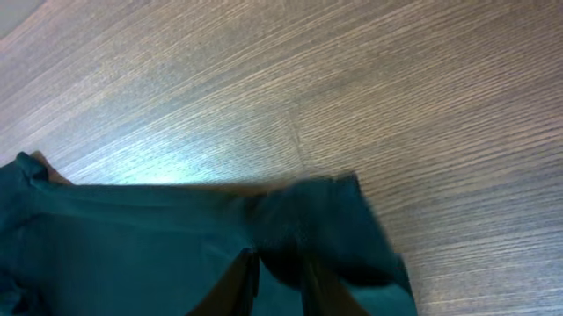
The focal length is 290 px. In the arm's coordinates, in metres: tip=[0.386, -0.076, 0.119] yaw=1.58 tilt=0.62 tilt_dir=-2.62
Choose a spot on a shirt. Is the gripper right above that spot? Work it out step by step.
Shirt: at (318, 219)
Going straight down, the gripper lands at: (335, 220)
Gap right in the picture ≈ -0.014 m
Gap up in the picture ≈ 0.000 m
Picture right, in the arm's axes = (cos(yaw), sin(yaw)) = (cos(1.58), sin(1.58)) = (-0.009, 1.000)
Picture up, in the arm's axes = (-sin(yaw), cos(yaw)) = (-1.000, -0.009)
Move = gap right * picture right + gap up * picture up = -0.014 * (-0.009, 1.000) + 0.000 * (-1.000, -0.009) = (0.000, -0.014) m
Goal = tip + move = (0.386, -0.076) + (0.000, -0.014) = (0.386, -0.090) m
Distance to move = sqrt(0.000^2 + (-0.014)^2) = 0.014 m
Lined up (within 0.02 m)? 0.014 < 0.02, so yes
